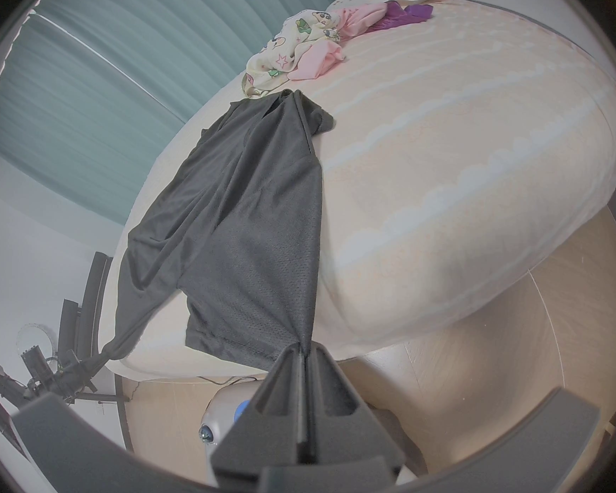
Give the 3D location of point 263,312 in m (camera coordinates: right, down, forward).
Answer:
(-0.030, 0.045, 0.118)

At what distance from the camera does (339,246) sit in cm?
11.5

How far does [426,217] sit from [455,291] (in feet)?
0.178

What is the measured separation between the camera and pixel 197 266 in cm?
16.9

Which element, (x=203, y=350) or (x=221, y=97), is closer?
(x=203, y=350)

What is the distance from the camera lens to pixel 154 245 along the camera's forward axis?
0.887 feet

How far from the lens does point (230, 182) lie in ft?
0.568

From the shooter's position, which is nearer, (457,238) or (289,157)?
(457,238)

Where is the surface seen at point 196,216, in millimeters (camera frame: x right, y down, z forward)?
(-146, -41, 216)

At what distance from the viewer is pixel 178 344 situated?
16.9 cm

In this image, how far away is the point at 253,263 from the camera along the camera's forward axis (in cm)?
13.2

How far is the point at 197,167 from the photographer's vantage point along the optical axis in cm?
30.2

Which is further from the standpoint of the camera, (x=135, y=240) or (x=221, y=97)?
(x=221, y=97)

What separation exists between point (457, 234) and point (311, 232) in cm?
9.0

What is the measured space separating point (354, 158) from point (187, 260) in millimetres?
211

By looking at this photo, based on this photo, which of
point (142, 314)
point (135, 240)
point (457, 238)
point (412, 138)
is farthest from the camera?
point (135, 240)

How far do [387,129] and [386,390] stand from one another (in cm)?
54.4

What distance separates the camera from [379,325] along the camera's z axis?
11.5 cm

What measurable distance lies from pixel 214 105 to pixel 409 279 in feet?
3.022

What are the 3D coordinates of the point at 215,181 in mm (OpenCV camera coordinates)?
(-121, -87, 218)

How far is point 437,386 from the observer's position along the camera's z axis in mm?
323

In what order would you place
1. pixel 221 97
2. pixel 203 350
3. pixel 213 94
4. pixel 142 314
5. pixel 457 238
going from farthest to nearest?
pixel 213 94
pixel 221 97
pixel 142 314
pixel 203 350
pixel 457 238

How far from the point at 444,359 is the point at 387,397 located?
172mm
